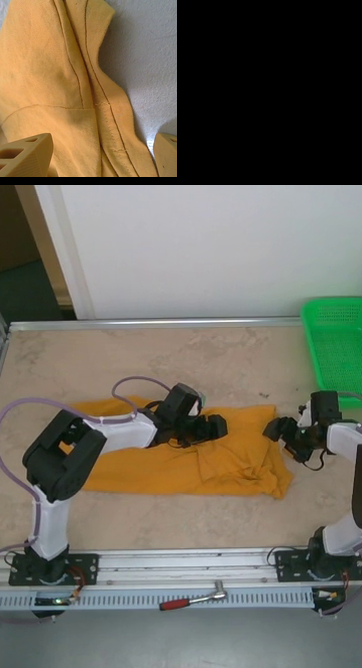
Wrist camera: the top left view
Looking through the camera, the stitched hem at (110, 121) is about 10 centimetres away.
